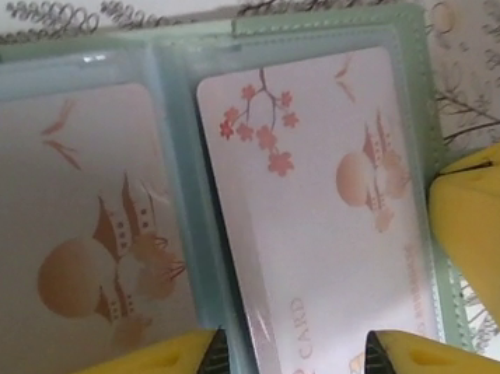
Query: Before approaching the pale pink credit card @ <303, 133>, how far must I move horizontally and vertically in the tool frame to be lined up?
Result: Right 0.1 inches / up 0.9 inches.
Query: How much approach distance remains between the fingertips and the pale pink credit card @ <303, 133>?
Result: 1.6 inches.
